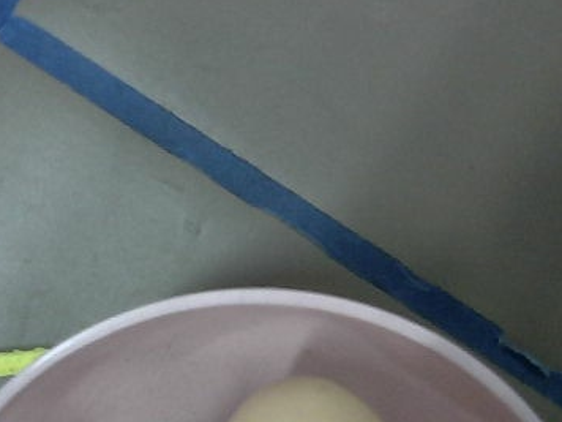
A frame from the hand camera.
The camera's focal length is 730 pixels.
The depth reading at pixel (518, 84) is 21.5 cm.
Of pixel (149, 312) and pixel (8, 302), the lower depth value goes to pixel (149, 312).
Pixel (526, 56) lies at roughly 21.5 cm from the camera.
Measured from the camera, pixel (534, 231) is 21.7 cm away.
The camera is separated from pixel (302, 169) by 21.4 cm.
